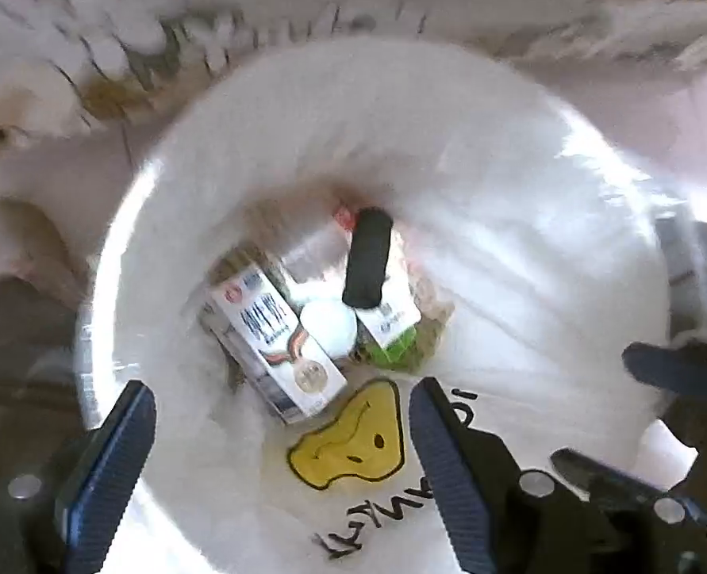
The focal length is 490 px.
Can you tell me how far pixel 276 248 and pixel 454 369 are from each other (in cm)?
18.7

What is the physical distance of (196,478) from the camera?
194 millimetres

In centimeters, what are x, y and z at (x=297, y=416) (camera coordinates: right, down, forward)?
(-4.0, 9.8, 35.7)

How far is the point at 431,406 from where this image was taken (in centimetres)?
10.6

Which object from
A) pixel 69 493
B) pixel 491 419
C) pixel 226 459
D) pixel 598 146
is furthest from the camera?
pixel 491 419

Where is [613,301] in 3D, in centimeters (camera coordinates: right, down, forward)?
(13.7, 0.9, 23.0)

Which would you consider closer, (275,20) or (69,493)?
(69,493)

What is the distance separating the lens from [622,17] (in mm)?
149

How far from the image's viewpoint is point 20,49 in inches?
3.82

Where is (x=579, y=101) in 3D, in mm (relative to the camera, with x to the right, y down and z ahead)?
(269, -209, 492)

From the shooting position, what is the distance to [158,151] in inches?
5.68

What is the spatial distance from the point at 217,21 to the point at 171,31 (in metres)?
0.015

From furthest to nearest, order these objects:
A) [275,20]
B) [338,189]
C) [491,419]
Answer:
[338,189]
[491,419]
[275,20]

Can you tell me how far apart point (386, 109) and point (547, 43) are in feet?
0.267

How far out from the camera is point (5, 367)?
20.4cm

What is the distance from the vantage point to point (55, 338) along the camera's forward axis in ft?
0.840

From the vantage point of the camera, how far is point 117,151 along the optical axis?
39.0 centimetres

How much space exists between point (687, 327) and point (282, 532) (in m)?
0.227

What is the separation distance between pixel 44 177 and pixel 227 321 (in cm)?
22.4

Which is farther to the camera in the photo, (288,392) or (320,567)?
(288,392)

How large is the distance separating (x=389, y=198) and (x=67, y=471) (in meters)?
0.345

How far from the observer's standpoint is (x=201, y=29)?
135 mm

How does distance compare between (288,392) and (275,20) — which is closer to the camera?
(275,20)
